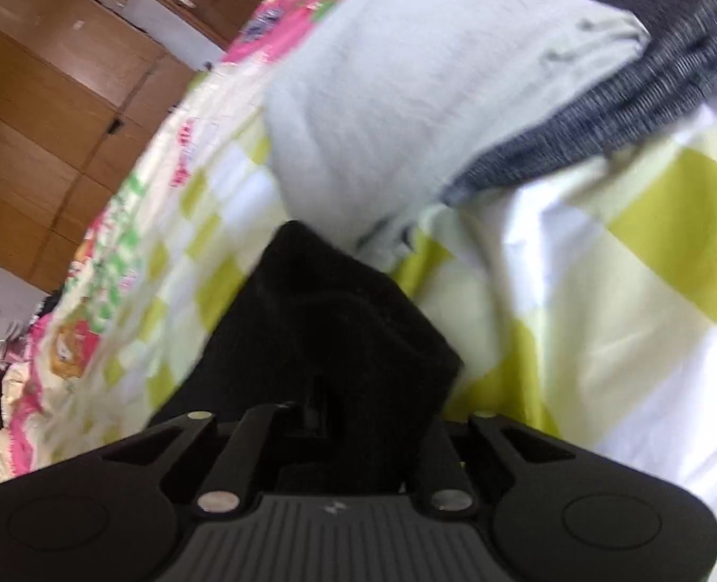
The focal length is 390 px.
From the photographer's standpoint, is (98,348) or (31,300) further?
(31,300)

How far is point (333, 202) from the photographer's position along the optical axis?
0.514ft

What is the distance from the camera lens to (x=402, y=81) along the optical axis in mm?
154

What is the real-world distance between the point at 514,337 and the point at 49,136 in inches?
94.93

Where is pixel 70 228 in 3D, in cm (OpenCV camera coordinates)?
(-170.4, -37.8, 188.2)

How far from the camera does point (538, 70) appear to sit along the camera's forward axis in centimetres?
11.8

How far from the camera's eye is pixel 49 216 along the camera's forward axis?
1.776 meters

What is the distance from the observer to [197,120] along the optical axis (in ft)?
2.196

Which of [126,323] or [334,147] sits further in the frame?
[126,323]

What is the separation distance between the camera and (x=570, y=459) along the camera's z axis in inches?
2.61

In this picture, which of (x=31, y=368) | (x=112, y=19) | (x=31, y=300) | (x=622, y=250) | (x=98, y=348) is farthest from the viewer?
(x=31, y=300)

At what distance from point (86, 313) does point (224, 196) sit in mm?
520

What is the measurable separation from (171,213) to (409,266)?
0.432m

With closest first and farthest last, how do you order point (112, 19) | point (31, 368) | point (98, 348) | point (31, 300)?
point (98, 348)
point (31, 368)
point (112, 19)
point (31, 300)

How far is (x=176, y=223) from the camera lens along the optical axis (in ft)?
1.508

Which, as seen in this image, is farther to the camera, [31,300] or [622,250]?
[31,300]

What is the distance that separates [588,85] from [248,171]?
306mm

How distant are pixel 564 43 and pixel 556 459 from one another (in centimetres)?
13.7

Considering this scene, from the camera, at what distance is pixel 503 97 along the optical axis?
0.123 metres

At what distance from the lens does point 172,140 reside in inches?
29.42

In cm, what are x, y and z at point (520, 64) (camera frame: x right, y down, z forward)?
(5.8, -7.9, 11.5)

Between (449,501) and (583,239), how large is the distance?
11.2 cm

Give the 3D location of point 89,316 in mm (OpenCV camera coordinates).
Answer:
(-503, 49, 621)
